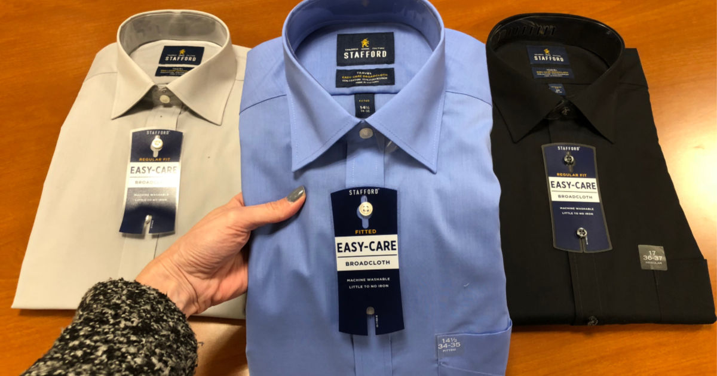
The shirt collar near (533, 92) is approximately 0.151m in width.
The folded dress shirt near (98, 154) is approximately 0.201m in width.
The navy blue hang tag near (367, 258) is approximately 0.051m in width.
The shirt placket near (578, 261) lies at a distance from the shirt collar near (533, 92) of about 0.191m.
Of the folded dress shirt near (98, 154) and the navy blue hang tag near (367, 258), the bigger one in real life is the folded dress shirt.
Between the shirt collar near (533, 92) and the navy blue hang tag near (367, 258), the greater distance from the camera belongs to the shirt collar.
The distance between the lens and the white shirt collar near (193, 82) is 0.548m.
